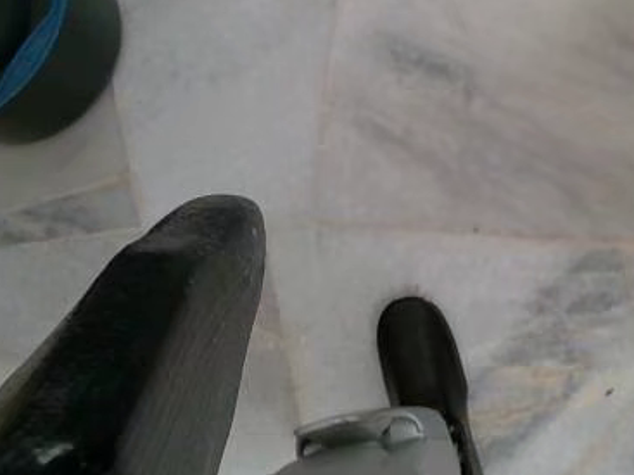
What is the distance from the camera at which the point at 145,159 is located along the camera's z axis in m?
0.704

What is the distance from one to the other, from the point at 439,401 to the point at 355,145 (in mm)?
241

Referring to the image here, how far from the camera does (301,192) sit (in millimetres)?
670

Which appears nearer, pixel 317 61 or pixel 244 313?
pixel 244 313

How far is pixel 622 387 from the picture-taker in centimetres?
60.5

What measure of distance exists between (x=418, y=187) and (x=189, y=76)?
0.822 ft

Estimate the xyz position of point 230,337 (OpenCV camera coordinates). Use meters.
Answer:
(-0.010, 0.012, 0.089)

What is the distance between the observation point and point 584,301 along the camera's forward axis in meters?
0.612

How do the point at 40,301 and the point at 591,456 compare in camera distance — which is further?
the point at 40,301

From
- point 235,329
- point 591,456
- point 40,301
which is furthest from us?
point 40,301

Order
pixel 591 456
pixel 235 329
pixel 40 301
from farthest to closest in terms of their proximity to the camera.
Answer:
pixel 40 301, pixel 591 456, pixel 235 329

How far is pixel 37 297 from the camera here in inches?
28.98

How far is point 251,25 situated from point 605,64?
0.339m

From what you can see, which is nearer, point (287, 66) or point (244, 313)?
point (244, 313)

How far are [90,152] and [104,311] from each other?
68.6cm

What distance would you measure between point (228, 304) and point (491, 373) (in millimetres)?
588

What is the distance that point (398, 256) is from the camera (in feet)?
2.147

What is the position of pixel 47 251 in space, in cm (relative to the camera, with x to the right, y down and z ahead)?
(-26.6, 1.1, 73.1)

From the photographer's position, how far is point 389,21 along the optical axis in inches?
25.62

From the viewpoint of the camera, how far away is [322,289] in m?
0.670

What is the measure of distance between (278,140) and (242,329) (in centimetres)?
58.8

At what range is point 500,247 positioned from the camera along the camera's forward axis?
630 millimetres

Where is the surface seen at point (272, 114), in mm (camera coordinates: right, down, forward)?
(-43, -119, 675)
